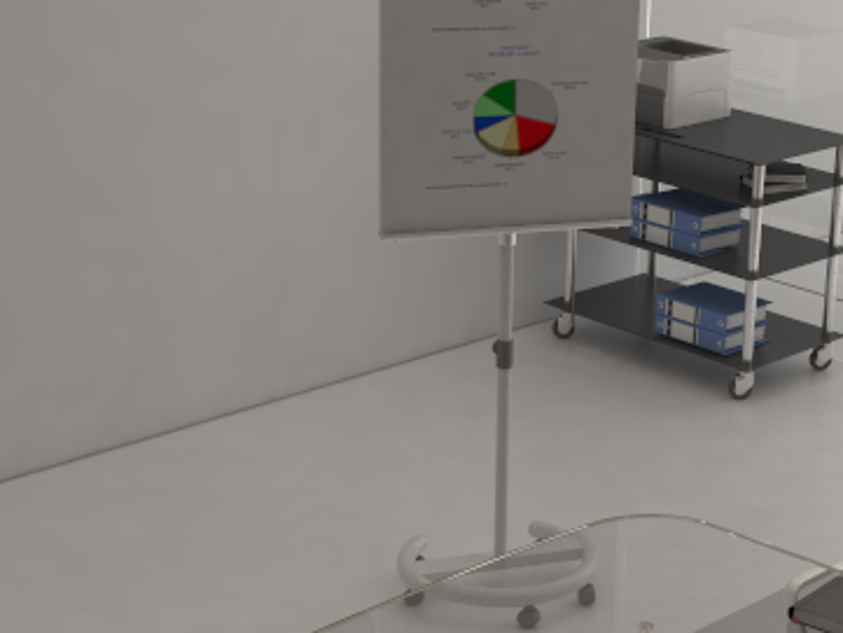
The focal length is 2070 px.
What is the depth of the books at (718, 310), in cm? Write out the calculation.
Edge pixels: (655, 312), (768, 316)
Actual span ≈ 40.0 cm
Span in the image = sqrt((768 - 655)^2 + (316 - 312)^2) = 113 px
Distance from the camera = focal length * actual span / span in the image = 2070 * 40.0 / 113 = 732.7 cm
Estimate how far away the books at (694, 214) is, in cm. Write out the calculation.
Edge pixels: (632, 211), (741, 210)
Actual span ≈ 38.2 cm
Span in the image = sqrt((741 - 632)^2 + (211 - 210)^2) = 109 px
Distance from the camera = focal length * actual span / span in the image = 2070 * 38.2 / 109 = 725.4 cm
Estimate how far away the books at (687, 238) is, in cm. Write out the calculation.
Edge pixels: (631, 233), (742, 235)
Actual span ≈ 39.1 cm
Span in the image = sqrt((742 - 631)^2 + (235 - 233)^2) = 111 px
Distance from the camera = focal length * actual span / span in the image = 2070 * 39.1 / 111 = 729.2 cm
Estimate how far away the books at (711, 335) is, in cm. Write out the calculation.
Edge pixels: (655, 331), (766, 333)
Actual span ≈ 39.2 cm
Span in the image = sqrt((766 - 655)^2 + (333 - 331)^2) = 111 px
Distance from the camera = focal length * actual span / span in the image = 2070 * 39.2 / 111 = 731.0 cm
